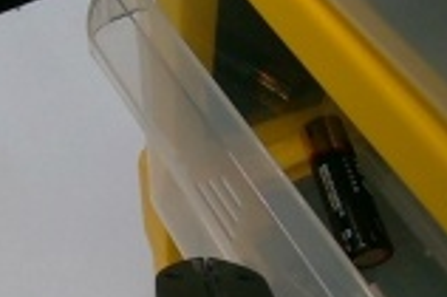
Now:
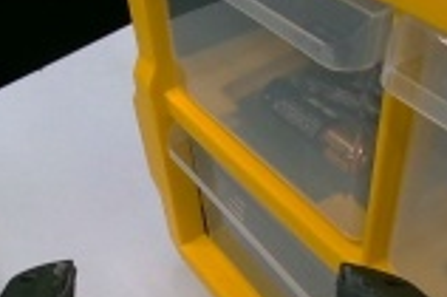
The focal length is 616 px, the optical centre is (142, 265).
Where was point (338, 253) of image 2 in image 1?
out of view
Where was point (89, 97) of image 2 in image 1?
[74, 59]
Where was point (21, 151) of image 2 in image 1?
out of view
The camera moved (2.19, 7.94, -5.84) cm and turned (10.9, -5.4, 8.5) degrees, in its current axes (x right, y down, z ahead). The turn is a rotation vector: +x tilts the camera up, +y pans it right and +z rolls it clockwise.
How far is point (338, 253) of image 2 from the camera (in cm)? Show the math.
Same point in image 1: out of view, so can't triangulate
Depth by eye ≈ 19.4 cm
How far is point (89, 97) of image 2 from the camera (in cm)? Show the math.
Same point in image 1: (74, 59)
Lens distortion: small
With the camera's turn undone = (74, 59) rotated by (-10.9, 5.4, -8.5) degrees = (114, 191)
Parallax in y = 191 − 97 = 94 px
Pixels from centre = 191 − 265 = -74 px
Depth = (focal length × move down − pixels from centre × move ahead) / parallax = (616 × 7.94 − (-74) × (-5.84)) / 94 = (4891.04 − 432.16) / 94 = 4458.88 / 94 = 47.4 cm
